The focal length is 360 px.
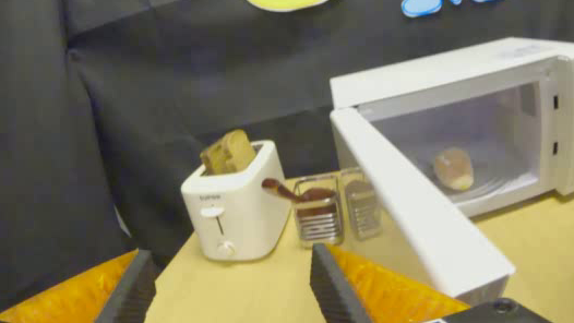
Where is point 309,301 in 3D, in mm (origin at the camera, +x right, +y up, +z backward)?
(38, -222, -449)

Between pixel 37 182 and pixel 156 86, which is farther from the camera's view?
pixel 156 86

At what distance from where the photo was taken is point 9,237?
1.788 ft

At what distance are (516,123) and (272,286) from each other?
486 mm

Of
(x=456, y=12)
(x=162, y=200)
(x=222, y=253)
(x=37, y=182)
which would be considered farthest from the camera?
(x=162, y=200)

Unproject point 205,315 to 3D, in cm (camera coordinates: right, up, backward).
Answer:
(-10.0, -25.3, -44.2)

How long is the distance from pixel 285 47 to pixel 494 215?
1.995 ft

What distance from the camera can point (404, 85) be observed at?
0.456 meters

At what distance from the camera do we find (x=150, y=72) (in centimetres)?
79.4

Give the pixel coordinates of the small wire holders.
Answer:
[335, 210]

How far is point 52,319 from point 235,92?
76.9 cm

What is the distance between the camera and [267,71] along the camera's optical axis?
2.603 feet

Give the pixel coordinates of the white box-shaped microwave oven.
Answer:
[570,106]

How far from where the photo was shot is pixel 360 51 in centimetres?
78.1

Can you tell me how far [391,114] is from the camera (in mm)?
421

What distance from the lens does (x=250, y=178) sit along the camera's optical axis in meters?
0.514

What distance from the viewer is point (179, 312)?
0.452 meters

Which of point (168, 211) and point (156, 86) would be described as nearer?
point (156, 86)

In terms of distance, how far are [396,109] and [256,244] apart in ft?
1.038
